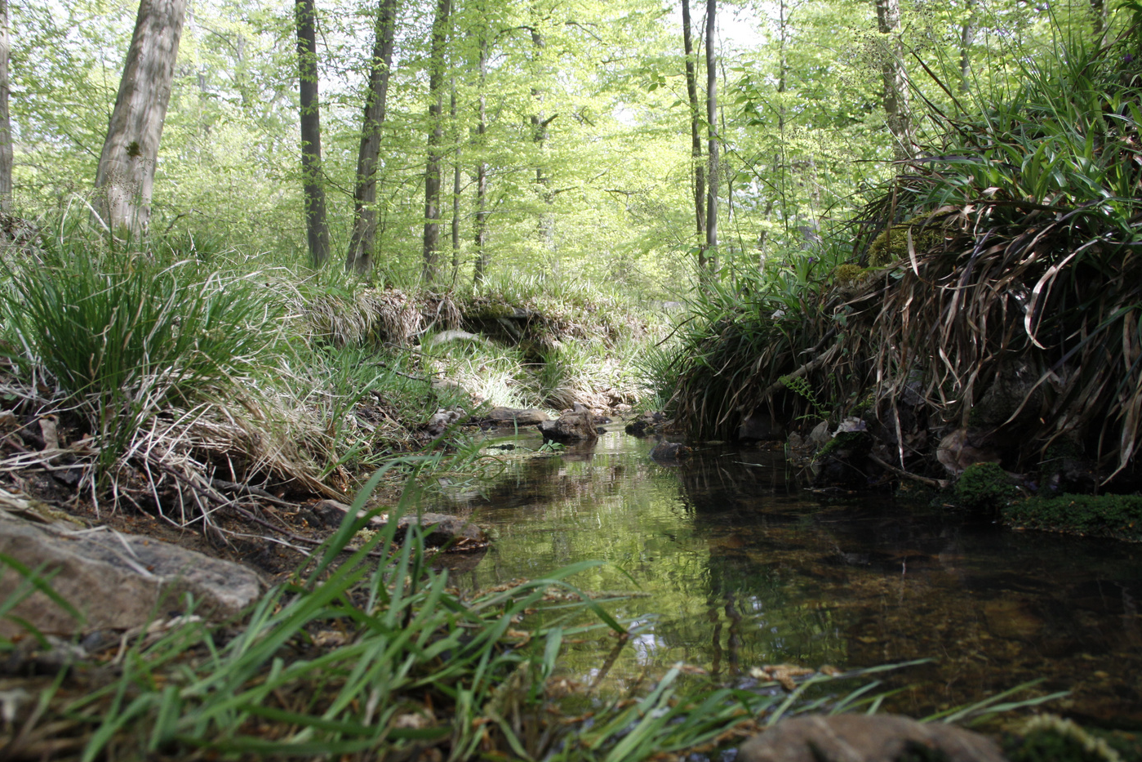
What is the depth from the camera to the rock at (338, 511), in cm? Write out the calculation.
Edges: (312, 508), (381, 527)
Actual size parallel to the image plane ≈ 26.7 cm
Apparent size = sqrt((381 - 312)^2 + (527 - 508)^2) = 72 px
Focal length ≈ 680 px
Distance from the camera = focal length * actual size / apparent size = 680 * 26.7 / 72 = 252.2 cm
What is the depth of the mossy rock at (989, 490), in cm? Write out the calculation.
Edges: (953, 493), (1024, 493)
Actual size parallel to the image plane ≈ 28.0 cm
Apparent size = 1024 - 953 = 71 px
Distance from the camera = focal length * actual size / apparent size = 680 * 28.0 / 71 = 268.2 cm
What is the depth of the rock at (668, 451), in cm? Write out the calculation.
Edges: (651, 451), (690, 456)
Actual size parallel to the image plane ≈ 29.1 cm
Apparent size = sqrt((690 - 651)^2 + (456 - 451)^2) = 39 px
Distance from the camera = focal length * actual size / apparent size = 680 * 29.1 / 39 = 507.4 cm
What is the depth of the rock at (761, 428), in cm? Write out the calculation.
Edges: (738, 434), (784, 431)
Actual size parallel to the image plane ≈ 35.5 cm
Apparent size = sqrt((784 - 738)^2 + (434 - 431)^2) = 46 px
Distance from the camera = focal length * actual size / apparent size = 680 * 35.5 / 46 = 524.8 cm
